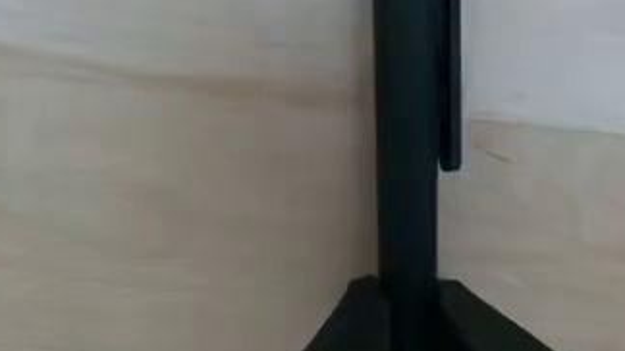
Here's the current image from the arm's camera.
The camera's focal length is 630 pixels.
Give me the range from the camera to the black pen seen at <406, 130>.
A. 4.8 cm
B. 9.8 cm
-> B
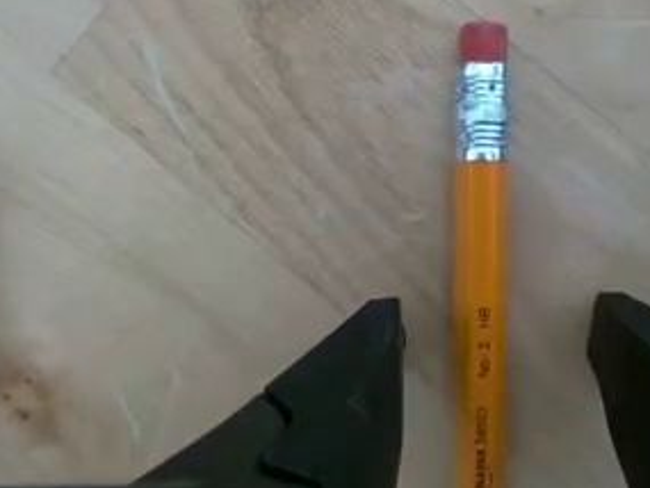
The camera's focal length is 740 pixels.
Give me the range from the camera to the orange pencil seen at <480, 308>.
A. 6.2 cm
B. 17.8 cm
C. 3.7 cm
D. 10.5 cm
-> D
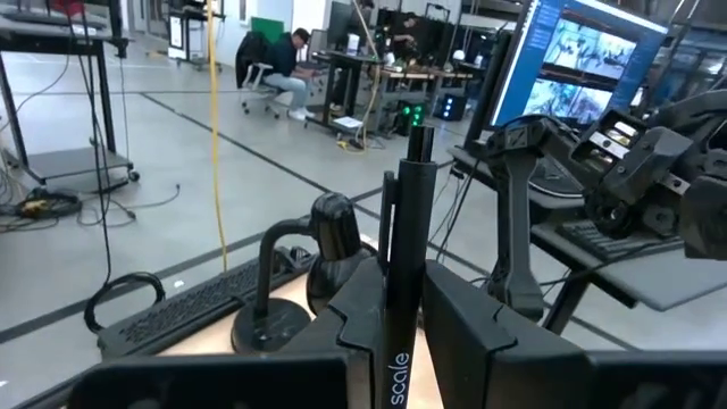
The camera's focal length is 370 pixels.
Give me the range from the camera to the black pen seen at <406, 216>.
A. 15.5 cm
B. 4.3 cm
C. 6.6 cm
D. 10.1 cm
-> D
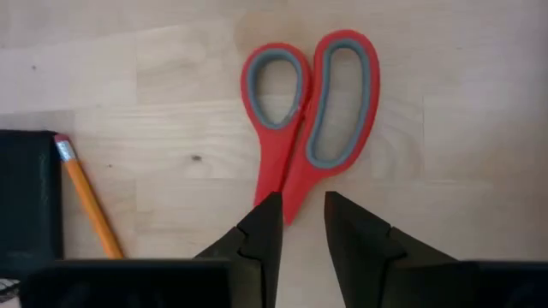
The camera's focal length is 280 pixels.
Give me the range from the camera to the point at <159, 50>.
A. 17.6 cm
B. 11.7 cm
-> A
